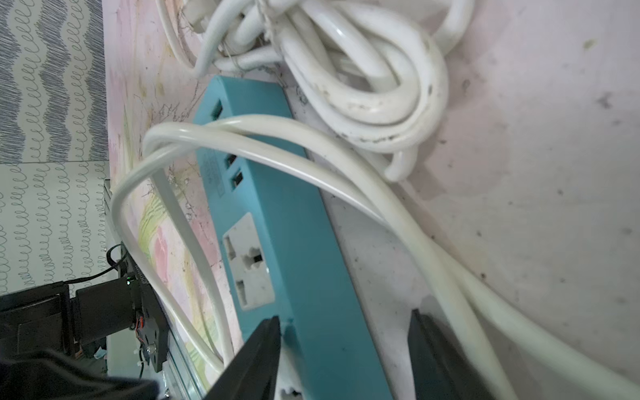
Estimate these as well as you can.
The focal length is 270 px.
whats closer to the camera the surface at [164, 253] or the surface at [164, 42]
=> the surface at [164, 42]
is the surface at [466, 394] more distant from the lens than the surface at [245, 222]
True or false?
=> false
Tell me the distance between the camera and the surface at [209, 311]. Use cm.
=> roughly 24.8 cm
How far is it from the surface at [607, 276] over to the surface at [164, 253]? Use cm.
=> roughly 36.7 cm
